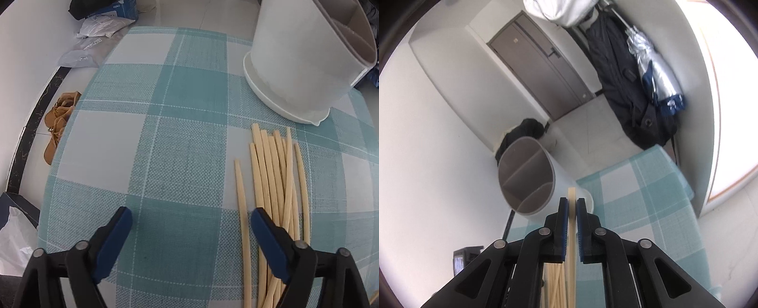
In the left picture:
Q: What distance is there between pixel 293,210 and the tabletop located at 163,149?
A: Around 11.9 cm.
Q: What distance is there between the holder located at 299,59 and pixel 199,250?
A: Around 15.6 cm.
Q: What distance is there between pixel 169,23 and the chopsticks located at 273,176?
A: Around 121.8 cm.
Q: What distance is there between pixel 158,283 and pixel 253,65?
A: Around 20.4 cm.
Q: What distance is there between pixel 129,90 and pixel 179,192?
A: Around 11.1 cm.
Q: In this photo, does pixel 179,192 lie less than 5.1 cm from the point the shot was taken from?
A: No.
